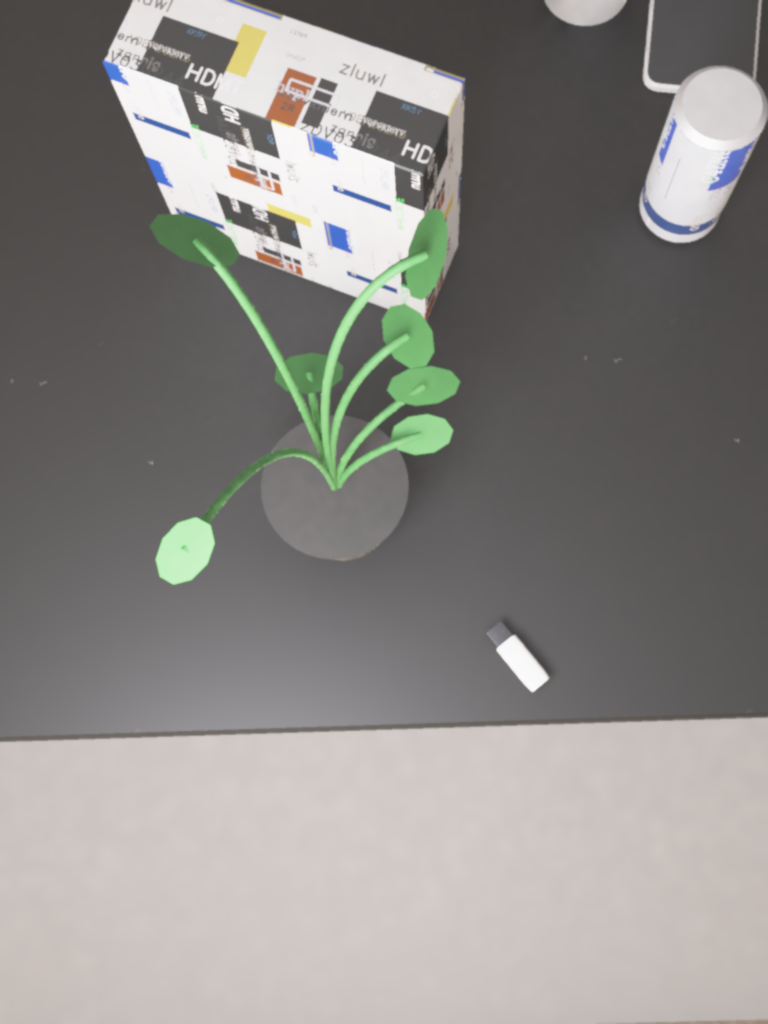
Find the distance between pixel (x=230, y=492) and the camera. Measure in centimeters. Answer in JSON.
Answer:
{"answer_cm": 54.8}
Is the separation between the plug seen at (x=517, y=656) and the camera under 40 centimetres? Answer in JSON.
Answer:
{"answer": false}
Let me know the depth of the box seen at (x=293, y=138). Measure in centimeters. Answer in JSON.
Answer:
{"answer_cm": 67.1}
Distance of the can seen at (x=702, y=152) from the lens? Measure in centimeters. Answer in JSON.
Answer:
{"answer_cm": 74.3}
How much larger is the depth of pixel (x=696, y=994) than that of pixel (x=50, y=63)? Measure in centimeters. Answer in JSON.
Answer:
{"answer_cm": 67.1}
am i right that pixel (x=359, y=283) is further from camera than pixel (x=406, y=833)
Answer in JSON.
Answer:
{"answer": false}
